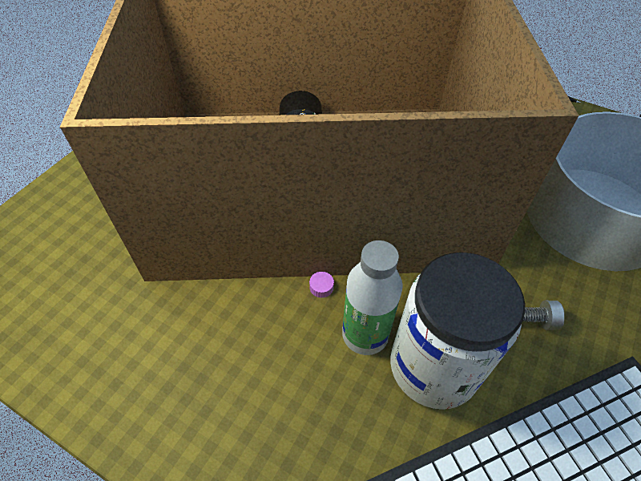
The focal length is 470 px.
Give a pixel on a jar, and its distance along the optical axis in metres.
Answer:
(455, 329), 0.344 metres

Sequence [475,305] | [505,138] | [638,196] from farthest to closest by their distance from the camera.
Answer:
1. [638,196]
2. [505,138]
3. [475,305]

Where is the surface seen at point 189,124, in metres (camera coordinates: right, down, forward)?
(-0.100, -0.088, 0.361)

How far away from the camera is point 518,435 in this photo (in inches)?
16.52

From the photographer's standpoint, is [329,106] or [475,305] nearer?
[475,305]

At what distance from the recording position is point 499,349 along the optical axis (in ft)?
1.160

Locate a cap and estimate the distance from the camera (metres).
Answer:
(321,284), 0.518 metres

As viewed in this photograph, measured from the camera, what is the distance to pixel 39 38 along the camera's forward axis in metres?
2.202

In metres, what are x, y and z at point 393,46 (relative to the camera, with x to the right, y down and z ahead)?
(0.098, -0.259, 0.633)

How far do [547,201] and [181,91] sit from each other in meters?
0.507

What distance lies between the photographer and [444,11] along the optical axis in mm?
597

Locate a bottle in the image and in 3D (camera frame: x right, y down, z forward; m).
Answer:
(372, 299), at (0.044, 0.050, 0.399)

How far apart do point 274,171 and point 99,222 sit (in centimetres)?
29.7

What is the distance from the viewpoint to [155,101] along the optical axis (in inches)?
22.20

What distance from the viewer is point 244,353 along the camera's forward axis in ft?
1.582

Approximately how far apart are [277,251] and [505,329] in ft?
0.795

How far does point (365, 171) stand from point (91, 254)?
0.349 metres

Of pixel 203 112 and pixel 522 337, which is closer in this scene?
pixel 522 337

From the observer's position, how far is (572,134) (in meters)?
0.584

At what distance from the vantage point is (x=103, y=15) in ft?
7.650
